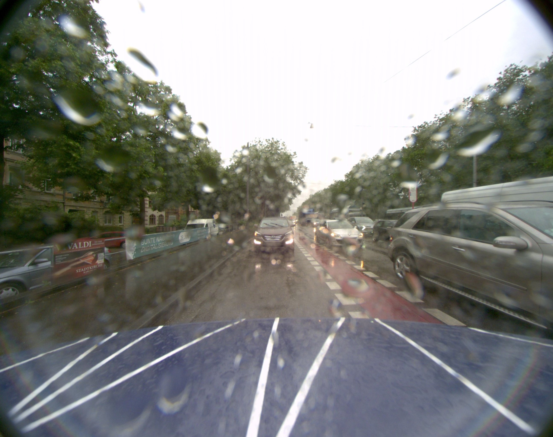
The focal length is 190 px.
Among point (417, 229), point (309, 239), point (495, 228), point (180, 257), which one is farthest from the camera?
point (309, 239)

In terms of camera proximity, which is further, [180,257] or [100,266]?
[180,257]

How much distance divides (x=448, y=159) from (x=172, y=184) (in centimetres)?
4691

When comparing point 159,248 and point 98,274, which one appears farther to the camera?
point 159,248

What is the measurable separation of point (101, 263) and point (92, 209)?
32.0 m

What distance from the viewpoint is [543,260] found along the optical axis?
2.16 meters

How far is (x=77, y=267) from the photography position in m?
4.42

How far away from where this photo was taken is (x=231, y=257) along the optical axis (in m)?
8.16

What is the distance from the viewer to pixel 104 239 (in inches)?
631

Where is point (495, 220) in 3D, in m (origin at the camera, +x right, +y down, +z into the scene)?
(3.09, 0.00, 2.75)

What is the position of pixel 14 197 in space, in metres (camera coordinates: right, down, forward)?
(-11.56, -1.00, 8.54)

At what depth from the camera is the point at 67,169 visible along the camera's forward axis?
7.68 meters

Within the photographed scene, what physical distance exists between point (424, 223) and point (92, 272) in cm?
784

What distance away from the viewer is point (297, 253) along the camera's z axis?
9172 mm

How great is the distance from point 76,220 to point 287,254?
2167cm

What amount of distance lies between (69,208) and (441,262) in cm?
3646

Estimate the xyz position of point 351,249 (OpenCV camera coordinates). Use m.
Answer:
(3.53, 1.34, 9.23)

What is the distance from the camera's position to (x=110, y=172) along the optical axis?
8.44 metres

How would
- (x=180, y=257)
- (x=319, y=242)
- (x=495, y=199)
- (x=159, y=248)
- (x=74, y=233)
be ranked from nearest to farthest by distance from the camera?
(x=495, y=199)
(x=159, y=248)
(x=180, y=257)
(x=319, y=242)
(x=74, y=233)

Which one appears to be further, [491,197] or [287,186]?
[287,186]

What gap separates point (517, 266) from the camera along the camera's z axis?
2.33m

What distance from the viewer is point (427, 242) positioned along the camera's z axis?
3.79 m

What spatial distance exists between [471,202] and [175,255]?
11.0m
